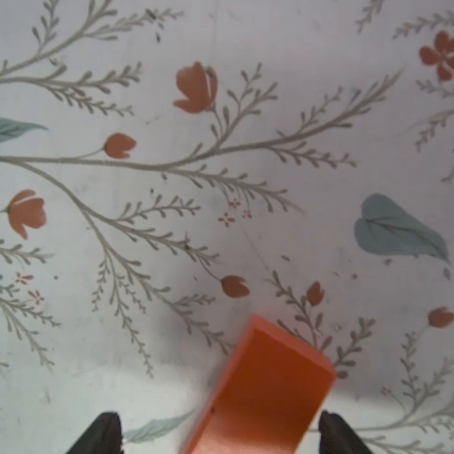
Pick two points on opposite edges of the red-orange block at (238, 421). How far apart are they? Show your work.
Physical size ≈ 3.1 cm
Edge pixels: (207, 404), (294, 452)
Size in pixels = √((294 - 207)² + (452 - 404)²) = 99 px
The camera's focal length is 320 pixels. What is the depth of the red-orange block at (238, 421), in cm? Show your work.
Depth = focal length · physical size / size in pixels = 320 · 3.1 / 99 = 10.0 cm
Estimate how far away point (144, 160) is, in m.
0.114
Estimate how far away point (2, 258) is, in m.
0.121
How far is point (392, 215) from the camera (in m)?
0.108
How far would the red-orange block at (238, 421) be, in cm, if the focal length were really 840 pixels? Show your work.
Depth = focal length · physical size / size in pixels = 840 · 3.1 / 99 = 26.3 cm
